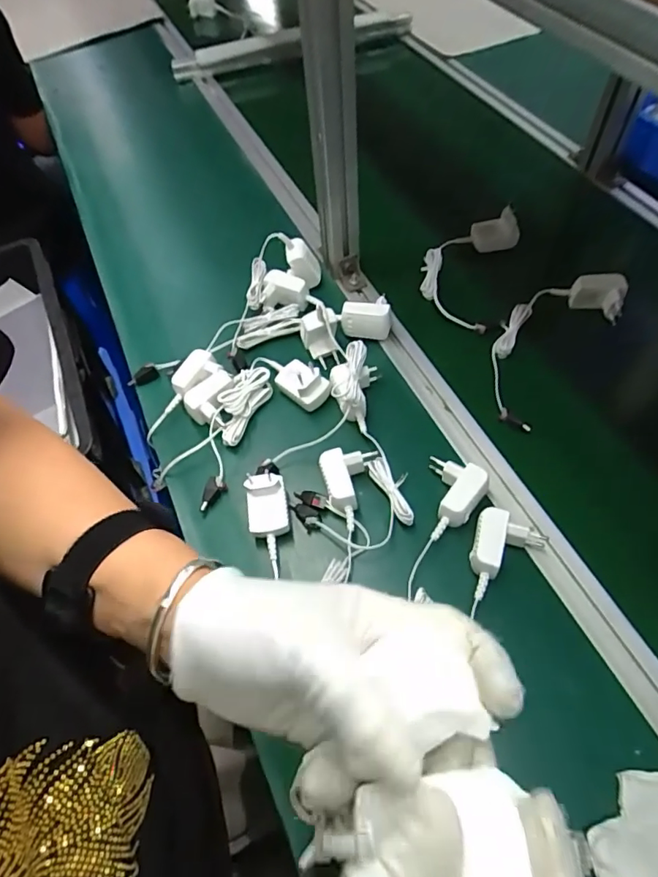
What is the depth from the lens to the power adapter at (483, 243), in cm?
68.1
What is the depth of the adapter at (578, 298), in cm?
61.0
